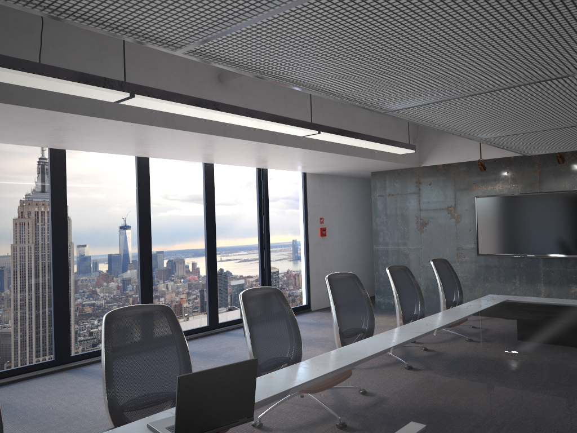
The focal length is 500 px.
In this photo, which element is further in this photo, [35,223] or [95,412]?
[35,223]

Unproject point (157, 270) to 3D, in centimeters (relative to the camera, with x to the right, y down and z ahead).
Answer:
(-180, 74, 687)

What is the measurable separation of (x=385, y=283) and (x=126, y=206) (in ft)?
16.1

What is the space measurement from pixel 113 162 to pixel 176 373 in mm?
4344

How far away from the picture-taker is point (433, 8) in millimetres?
1730

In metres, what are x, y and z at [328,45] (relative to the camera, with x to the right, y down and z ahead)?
(0.16, -0.70, 2.06)

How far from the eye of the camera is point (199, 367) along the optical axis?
18.7ft

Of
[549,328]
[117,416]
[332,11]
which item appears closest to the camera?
[332,11]

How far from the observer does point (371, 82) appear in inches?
103

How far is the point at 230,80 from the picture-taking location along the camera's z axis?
5.36m

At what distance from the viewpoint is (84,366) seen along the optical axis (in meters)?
5.90

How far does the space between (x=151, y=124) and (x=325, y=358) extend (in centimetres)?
273

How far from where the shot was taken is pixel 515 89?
286cm

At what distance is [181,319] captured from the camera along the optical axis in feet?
23.4

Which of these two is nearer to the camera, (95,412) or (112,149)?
(95,412)

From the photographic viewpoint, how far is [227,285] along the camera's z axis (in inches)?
308

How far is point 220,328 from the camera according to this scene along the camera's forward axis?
761 cm

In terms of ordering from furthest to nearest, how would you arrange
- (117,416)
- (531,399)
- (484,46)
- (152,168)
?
(152,168) > (117,416) > (531,399) > (484,46)

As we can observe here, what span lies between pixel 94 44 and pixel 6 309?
10.1 feet

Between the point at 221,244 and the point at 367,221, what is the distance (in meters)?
4.14

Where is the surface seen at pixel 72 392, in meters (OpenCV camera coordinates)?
(-2.14, 1.75, 4.96)

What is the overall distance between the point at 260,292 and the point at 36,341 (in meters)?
3.59

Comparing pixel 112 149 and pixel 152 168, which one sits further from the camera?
pixel 152 168
